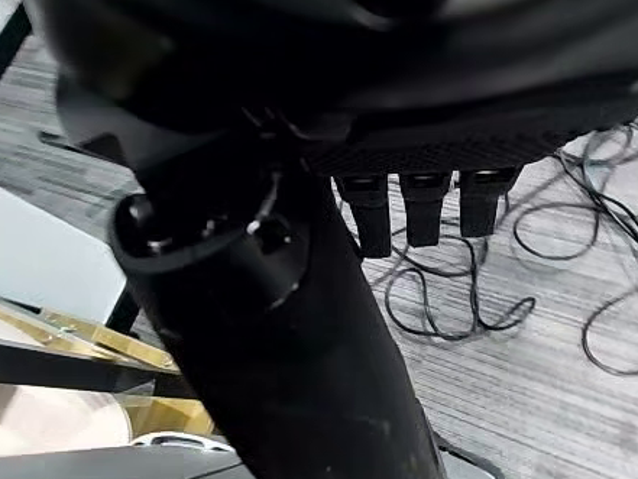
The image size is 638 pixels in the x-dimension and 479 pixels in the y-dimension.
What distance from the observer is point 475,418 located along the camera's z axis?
532 millimetres

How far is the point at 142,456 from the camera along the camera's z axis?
0.120m

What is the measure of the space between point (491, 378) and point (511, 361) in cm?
3.5

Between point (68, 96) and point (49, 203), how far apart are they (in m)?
0.984

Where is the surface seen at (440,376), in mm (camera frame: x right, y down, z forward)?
(163, 185, 566)

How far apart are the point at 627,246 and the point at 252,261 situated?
649mm

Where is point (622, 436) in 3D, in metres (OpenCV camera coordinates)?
(0.363, 0.235, 0.473)

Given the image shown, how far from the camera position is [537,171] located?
63.3 centimetres

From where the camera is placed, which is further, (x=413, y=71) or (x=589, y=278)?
(x=589, y=278)

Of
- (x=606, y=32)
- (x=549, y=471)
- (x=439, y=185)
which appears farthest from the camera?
(x=549, y=471)

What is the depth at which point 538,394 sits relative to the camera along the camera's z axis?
0.519m

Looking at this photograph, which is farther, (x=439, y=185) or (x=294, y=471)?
(x=439, y=185)

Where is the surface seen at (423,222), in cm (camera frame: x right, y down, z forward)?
(3.2, -0.5, 13.4)

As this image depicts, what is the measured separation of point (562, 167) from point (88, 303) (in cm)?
71.0

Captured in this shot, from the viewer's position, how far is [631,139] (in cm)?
60.7

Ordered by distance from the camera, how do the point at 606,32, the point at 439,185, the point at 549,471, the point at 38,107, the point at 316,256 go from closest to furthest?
1. the point at 606,32
2. the point at 316,256
3. the point at 439,185
4. the point at 549,471
5. the point at 38,107

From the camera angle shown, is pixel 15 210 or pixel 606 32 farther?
pixel 15 210

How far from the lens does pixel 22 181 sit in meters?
0.967

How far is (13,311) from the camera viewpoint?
18.24 inches

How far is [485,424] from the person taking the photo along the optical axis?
20.68 inches

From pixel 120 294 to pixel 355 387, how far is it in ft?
2.323

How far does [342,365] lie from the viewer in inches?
2.81

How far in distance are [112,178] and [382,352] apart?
2.998 ft
